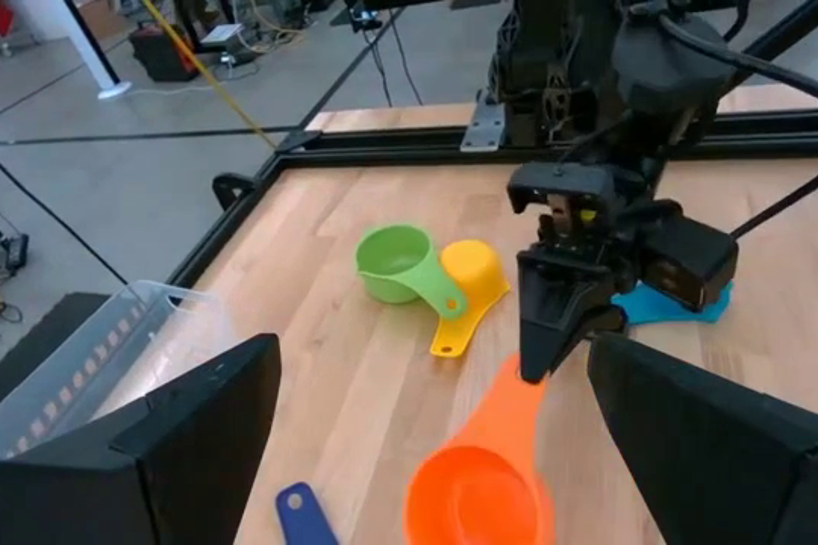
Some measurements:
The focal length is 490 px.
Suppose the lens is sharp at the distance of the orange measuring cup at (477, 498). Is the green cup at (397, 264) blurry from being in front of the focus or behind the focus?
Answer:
Behind the focus
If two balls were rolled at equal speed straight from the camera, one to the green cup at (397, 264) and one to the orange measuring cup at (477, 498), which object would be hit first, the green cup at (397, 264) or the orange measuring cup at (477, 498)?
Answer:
The orange measuring cup
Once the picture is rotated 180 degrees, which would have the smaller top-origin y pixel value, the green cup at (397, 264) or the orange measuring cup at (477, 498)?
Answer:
The orange measuring cup
